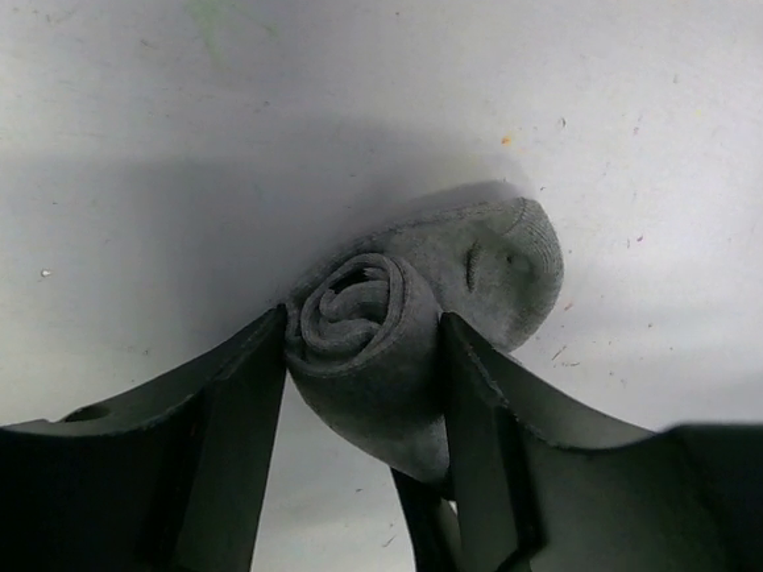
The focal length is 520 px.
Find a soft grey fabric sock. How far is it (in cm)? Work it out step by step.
Location: (485, 262)
Endpoints: (338, 432), (483, 203)
Span in the image = √((483 − 338)² + (432 − 203)²) = 271 px
Physical span ≈ 8.0 cm
Depth = focal length × physical span / span in the image = 520 × 8.0 / 271 = 15.4 cm
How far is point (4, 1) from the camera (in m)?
0.088
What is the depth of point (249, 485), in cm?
11.3
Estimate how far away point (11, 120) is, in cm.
9.7
